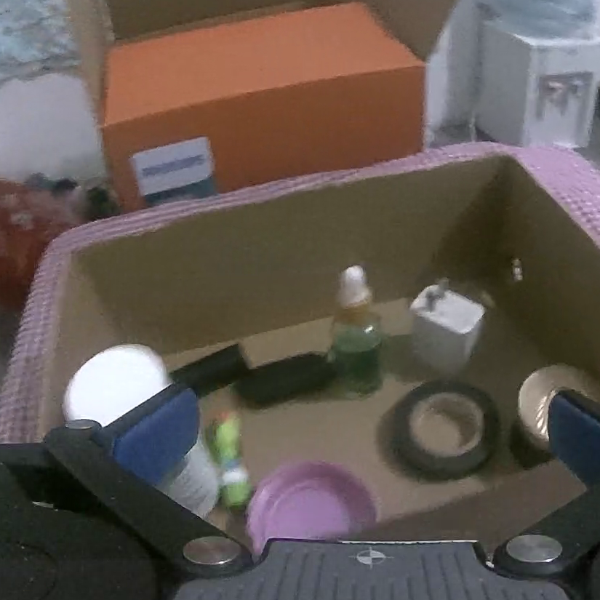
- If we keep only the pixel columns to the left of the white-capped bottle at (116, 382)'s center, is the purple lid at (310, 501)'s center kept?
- No
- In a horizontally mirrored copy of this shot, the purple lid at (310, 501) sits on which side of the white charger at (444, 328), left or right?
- Right
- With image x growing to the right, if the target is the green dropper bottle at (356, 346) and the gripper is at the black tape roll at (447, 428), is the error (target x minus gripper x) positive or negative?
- Negative
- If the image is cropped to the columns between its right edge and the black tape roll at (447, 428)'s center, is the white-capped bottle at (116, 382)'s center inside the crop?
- No
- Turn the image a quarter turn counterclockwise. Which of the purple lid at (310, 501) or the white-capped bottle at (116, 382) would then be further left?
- The white-capped bottle
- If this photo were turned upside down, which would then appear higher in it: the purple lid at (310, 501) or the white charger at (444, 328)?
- The purple lid
